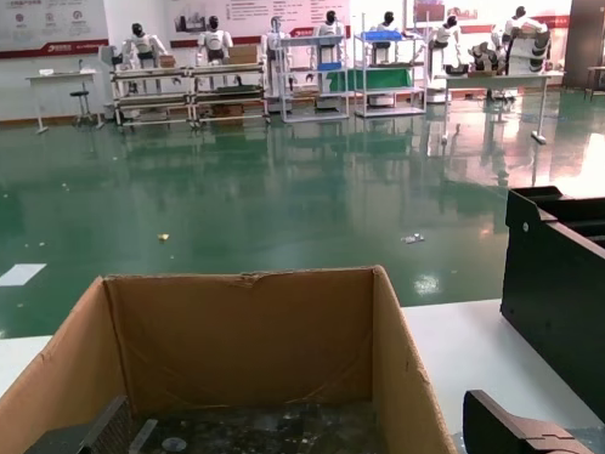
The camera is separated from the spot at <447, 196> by three hundred sixty-five centimetres.
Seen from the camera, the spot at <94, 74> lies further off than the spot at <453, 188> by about two hundred twenty-eight centimetres.
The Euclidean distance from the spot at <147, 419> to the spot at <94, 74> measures six hundred fifty-nine centimetres.
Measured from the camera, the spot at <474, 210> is three hundred thirty-five centimetres away.
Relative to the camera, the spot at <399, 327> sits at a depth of thirty-three centimetres.
